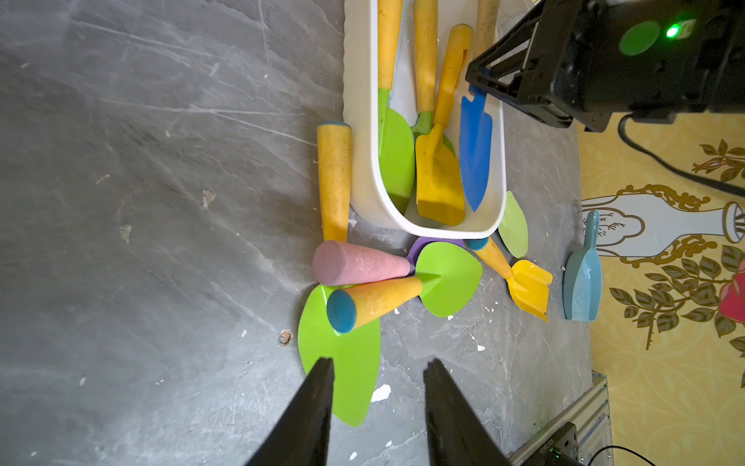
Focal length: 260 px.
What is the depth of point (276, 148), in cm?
19.6
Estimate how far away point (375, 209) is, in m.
0.190
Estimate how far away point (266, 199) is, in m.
0.189
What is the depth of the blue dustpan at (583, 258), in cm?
48.1
